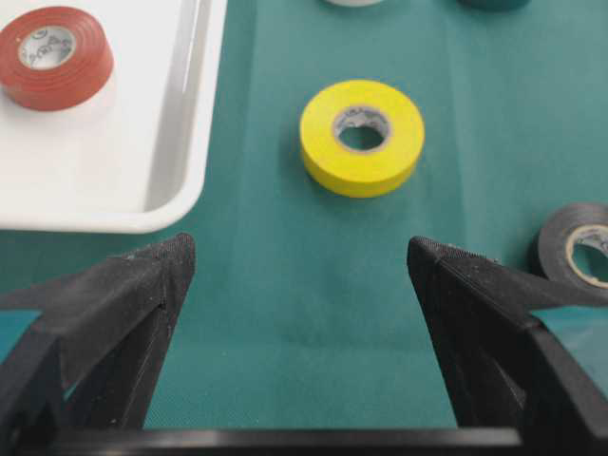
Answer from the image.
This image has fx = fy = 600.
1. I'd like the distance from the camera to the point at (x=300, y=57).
41.2 cm
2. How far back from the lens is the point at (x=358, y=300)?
33.2 cm
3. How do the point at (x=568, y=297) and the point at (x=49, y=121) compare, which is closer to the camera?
the point at (x=568, y=297)
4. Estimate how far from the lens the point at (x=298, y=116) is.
38.9 cm
